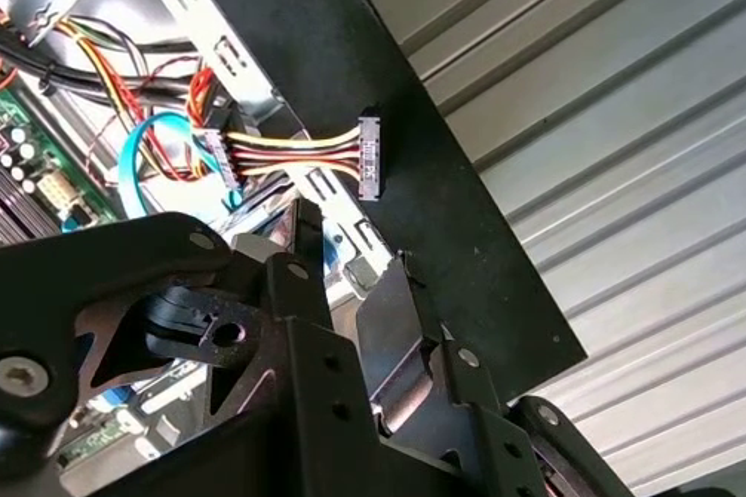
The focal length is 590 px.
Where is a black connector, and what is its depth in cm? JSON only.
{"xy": [370, 141], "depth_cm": 15.9}
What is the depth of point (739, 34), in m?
0.31
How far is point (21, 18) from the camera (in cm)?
27.4
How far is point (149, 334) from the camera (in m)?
0.11
